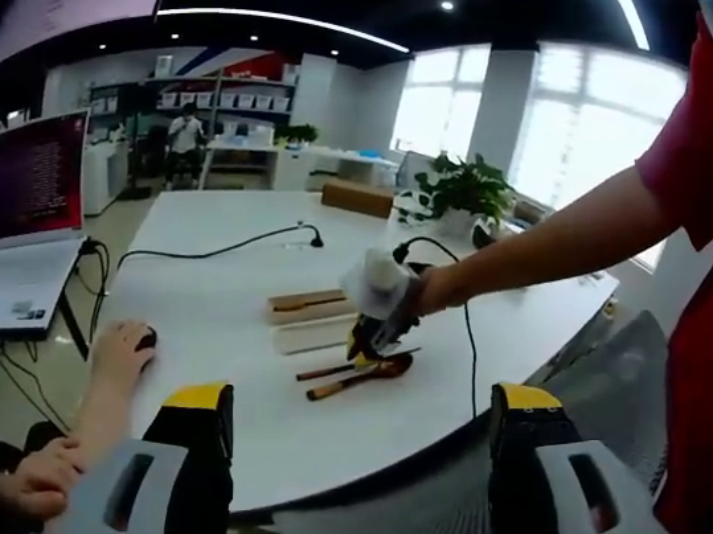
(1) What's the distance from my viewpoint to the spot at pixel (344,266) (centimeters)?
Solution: approx. 70.8 cm
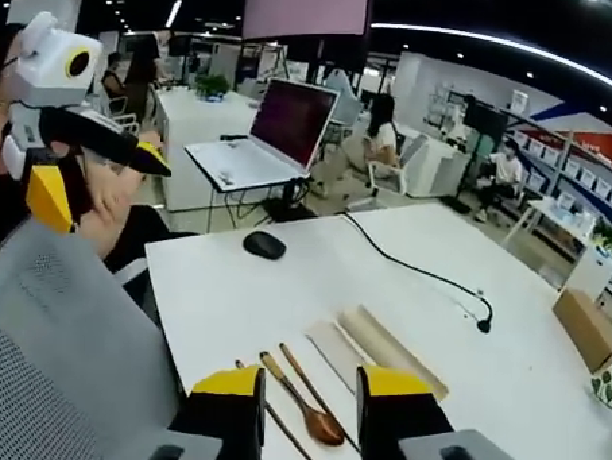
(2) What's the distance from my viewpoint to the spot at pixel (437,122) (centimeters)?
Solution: approx. 535.4 cm
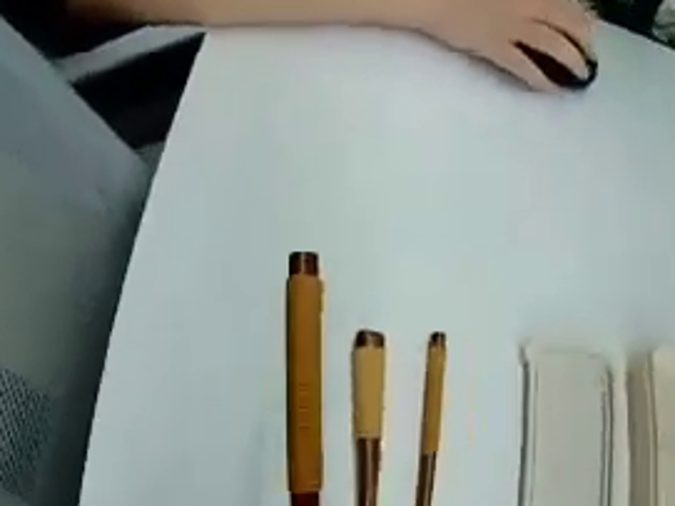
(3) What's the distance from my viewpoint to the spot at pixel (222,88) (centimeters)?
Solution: approx. 34.6 cm
